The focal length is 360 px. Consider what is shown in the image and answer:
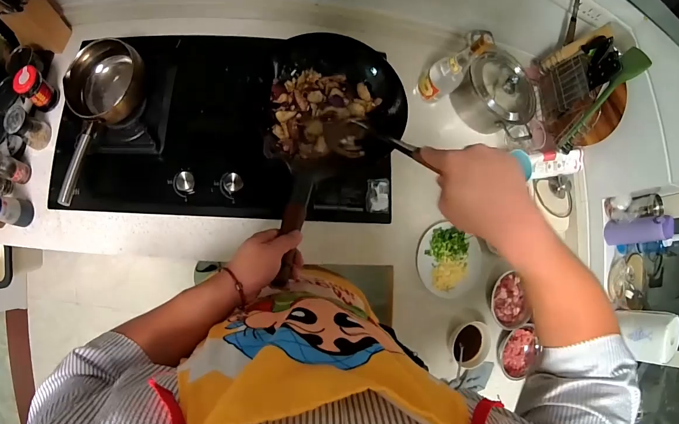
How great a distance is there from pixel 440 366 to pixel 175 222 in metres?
0.685

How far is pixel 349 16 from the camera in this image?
832mm

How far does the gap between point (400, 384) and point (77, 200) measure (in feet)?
2.473

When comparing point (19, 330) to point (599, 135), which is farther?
point (19, 330)

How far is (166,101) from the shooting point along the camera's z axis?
70.0 centimetres

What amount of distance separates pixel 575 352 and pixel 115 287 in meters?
1.614

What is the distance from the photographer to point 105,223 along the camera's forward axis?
0.671m

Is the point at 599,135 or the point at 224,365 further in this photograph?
the point at 599,135

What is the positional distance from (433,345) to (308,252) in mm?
372

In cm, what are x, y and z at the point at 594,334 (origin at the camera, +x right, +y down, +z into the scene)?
(28.1, 13.2, 30.9)

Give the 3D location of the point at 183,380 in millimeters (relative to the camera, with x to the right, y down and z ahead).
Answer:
(-126, 138, 254)

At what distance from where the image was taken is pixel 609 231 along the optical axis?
2.775 ft

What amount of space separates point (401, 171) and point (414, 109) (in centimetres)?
21.3

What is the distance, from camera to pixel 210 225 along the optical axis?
0.703 m

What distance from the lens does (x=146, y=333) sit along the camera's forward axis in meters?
0.379

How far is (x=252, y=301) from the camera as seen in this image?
0.474m

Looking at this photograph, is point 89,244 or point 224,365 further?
point 89,244

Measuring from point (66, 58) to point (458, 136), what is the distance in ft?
3.489

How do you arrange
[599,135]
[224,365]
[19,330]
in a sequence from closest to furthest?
1. [224,365]
2. [599,135]
3. [19,330]

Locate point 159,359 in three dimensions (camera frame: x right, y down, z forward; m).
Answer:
(-0.212, 0.175, 0.367)

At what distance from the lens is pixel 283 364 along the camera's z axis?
0.899ft

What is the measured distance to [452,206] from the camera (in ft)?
1.163

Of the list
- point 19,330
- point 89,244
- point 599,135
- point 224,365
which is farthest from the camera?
point 19,330
